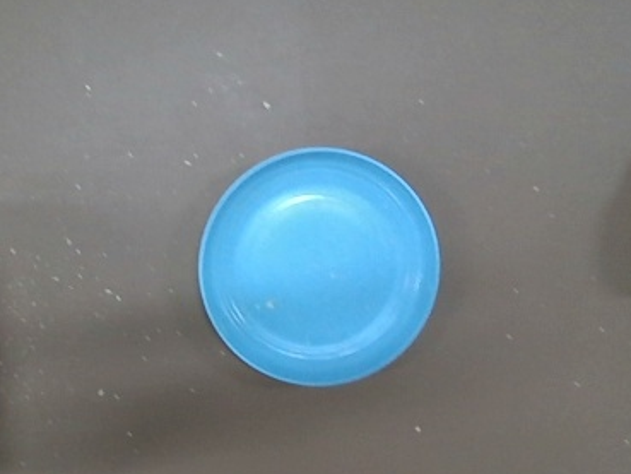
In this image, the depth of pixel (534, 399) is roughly 614 millimetres.
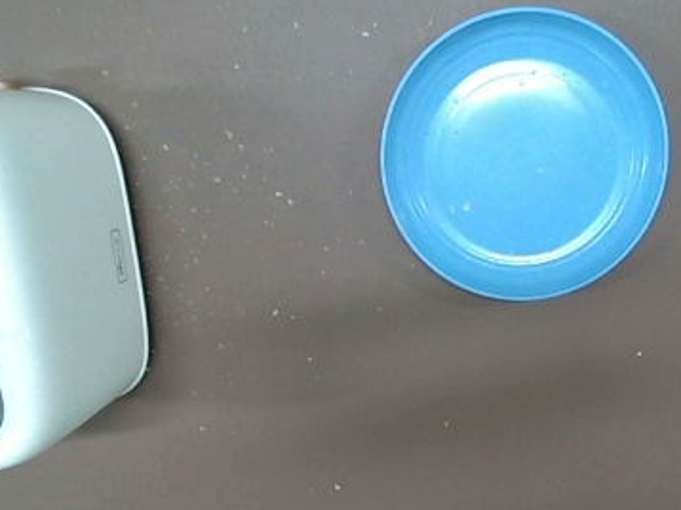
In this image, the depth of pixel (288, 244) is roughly 568 millimetres.
